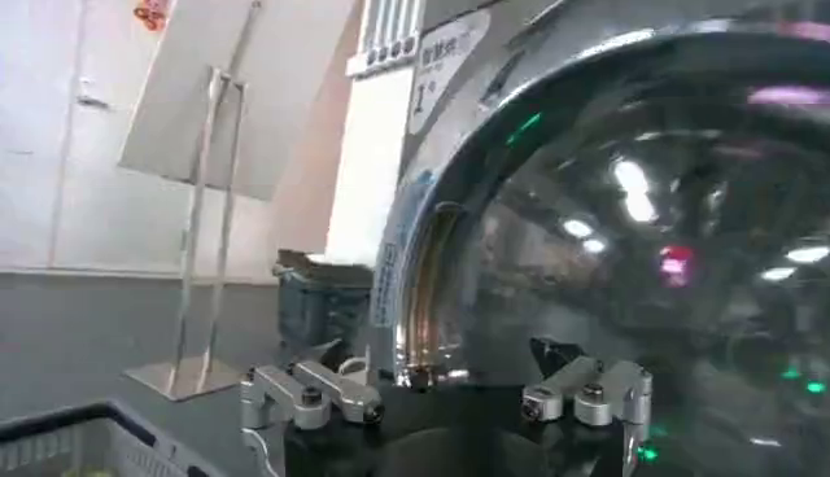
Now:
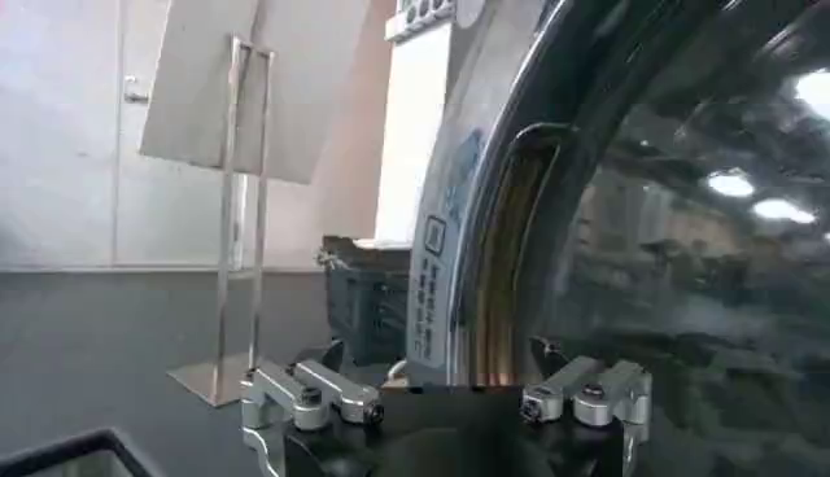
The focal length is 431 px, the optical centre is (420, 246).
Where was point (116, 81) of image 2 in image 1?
[68, 81]
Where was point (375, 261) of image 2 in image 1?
[326, 274]
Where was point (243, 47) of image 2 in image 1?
[222, 78]
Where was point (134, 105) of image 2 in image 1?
[86, 108]
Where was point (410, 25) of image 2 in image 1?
[369, 67]
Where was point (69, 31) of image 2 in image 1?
[22, 29]
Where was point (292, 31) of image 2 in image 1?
[266, 67]
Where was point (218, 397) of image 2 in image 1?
[174, 392]
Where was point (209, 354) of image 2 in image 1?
[167, 355]
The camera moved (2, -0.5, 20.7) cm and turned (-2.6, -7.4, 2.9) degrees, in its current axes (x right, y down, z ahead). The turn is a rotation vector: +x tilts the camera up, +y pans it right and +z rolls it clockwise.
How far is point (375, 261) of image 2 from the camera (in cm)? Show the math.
Same point in image 1: (326, 274)
Lens distortion: small
Without the rotation = (326, 274) rotated by (2.6, 7.4, -2.9) degrees = (384, 257)
Parallax in x = 384 - 375 = 9 px, too small to triangulate
Estimated depth ≈ 158.6 cm
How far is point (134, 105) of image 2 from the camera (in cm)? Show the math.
Same point in image 1: (86, 108)
Lens distortion: small
Without the rotation = (86, 108) rotated by (2.6, 7.4, -2.9) degrees = (157, 114)
Parallax in x = 157 - 134 = 23 px
Pixels from centre = 157 - 420 = -263 px
Depth = (focal length × move right - pixels from centre × move ahead) / parallax = (431 × 2 - (-263) × 20.7) / 23 = (862 - (-5444.1)) / 23 = 6306.1 / 23 = 274.2 cm
